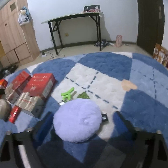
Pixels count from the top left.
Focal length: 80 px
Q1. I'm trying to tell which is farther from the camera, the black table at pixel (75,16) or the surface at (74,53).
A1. The surface at (74,53).

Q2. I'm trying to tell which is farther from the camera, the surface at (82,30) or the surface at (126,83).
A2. The surface at (82,30).

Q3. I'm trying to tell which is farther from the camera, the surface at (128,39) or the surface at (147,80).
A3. The surface at (128,39).

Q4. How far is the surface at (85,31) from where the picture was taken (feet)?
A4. Roughly 5.6 ft.

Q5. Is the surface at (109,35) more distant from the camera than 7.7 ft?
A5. No.

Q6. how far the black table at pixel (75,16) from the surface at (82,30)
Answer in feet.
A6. Roughly 2.0 ft.

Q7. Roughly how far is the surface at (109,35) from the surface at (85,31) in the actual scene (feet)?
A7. Roughly 1.9 ft.

